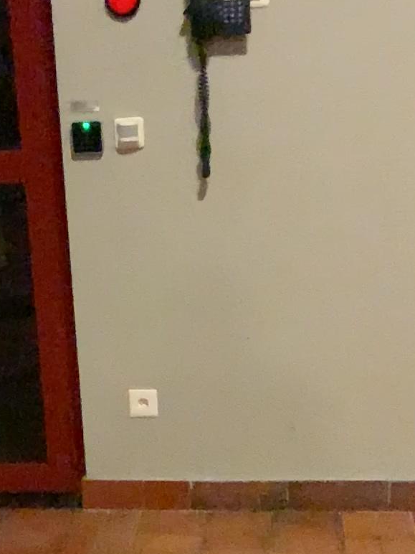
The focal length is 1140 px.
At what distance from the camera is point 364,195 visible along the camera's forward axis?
3.25 metres

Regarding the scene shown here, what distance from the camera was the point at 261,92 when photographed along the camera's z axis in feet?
10.6

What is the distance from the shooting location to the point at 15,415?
4363 millimetres

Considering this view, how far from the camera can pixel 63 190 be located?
333 centimetres

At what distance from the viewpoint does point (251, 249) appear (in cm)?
331

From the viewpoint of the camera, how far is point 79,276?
338 centimetres

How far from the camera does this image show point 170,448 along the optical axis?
11.4 feet

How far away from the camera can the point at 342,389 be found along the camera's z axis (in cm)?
338

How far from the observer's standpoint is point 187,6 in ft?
10.4
